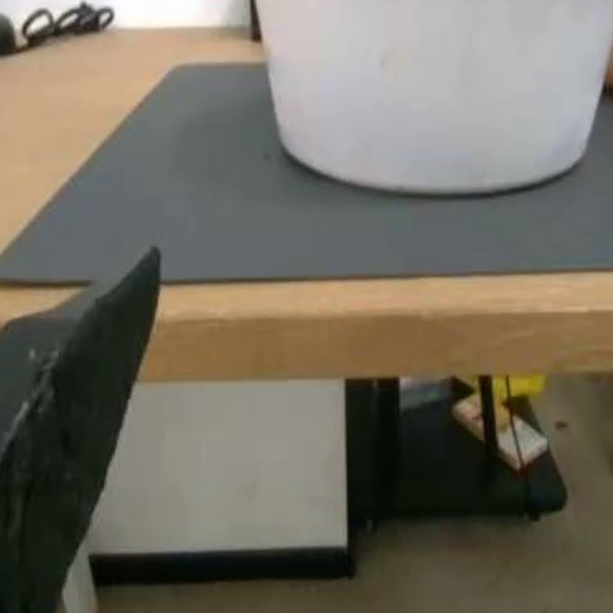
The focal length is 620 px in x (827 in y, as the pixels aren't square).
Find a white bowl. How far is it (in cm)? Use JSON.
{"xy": [439, 54], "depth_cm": 30.2}
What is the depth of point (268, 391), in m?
1.061
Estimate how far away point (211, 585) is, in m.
1.165
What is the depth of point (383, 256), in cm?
29.9
